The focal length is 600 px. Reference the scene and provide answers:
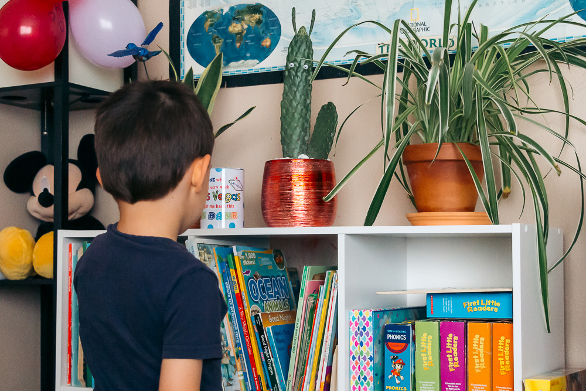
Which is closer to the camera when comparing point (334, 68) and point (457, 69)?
point (457, 69)

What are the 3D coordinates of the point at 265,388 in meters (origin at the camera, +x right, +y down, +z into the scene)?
(-0.06, 0.42, 1.30)

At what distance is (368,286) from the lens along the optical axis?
132cm

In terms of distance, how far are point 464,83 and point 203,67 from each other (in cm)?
91

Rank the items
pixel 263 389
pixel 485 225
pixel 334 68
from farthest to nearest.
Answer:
pixel 334 68 > pixel 263 389 > pixel 485 225

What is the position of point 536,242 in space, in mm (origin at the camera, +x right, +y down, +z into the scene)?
(485, 93, 1197)

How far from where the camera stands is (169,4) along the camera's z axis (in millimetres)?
1850

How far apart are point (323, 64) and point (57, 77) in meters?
0.71

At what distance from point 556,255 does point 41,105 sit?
154 centimetres

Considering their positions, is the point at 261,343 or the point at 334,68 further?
the point at 334,68

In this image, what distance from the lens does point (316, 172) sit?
54.2 inches

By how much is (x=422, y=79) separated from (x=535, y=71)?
251 mm

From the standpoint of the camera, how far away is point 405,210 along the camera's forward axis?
154 centimetres

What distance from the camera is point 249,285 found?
134cm

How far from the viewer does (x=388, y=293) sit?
4.39 ft

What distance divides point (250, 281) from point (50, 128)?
102 cm

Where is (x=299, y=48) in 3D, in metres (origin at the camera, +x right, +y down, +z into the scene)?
(0.02, -0.35, 1.42)

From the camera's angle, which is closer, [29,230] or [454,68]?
[454,68]

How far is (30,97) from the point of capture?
174cm

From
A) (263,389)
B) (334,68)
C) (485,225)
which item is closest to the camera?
(485,225)

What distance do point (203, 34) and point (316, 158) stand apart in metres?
0.63

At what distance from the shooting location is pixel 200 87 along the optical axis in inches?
61.1

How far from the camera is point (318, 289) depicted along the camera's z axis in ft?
4.31
